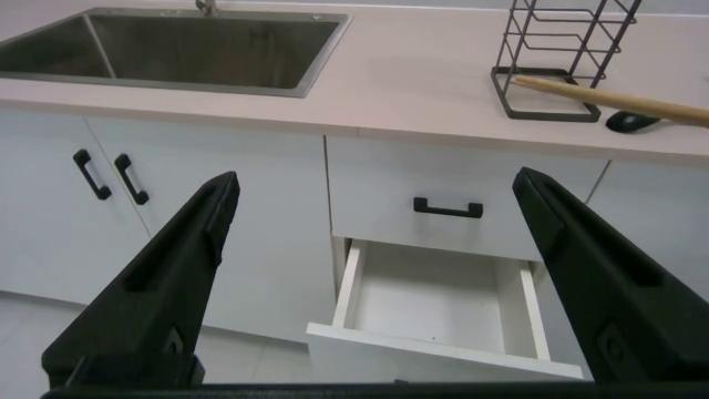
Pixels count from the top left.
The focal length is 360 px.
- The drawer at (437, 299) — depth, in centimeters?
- It's roughly 74.3 cm from the lens.
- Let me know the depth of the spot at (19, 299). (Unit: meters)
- 1.147 m, roughly.
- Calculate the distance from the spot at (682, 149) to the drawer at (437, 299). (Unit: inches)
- I get 18.2 in.
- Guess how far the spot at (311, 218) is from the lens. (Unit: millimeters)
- Maybe 618 mm.
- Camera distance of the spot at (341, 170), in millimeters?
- 539 mm from the camera.
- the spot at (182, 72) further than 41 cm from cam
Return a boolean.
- true
